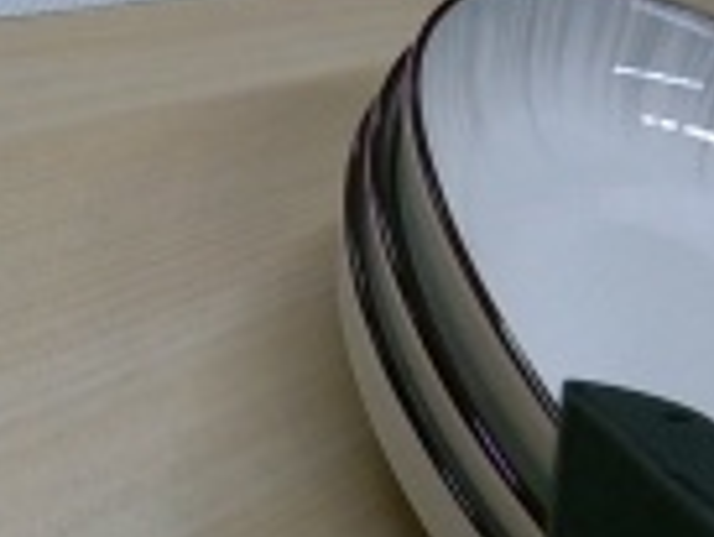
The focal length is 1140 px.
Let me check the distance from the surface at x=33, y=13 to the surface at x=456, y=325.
5.0 in

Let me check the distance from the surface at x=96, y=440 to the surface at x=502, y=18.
4.4 in

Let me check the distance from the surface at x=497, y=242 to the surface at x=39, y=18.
4.0 in

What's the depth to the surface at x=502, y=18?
8.8 in

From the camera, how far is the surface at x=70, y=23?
9.2 in

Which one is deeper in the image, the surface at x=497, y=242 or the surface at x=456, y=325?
the surface at x=497, y=242

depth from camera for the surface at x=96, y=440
6.5 in

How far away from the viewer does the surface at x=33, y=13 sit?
9.0 in

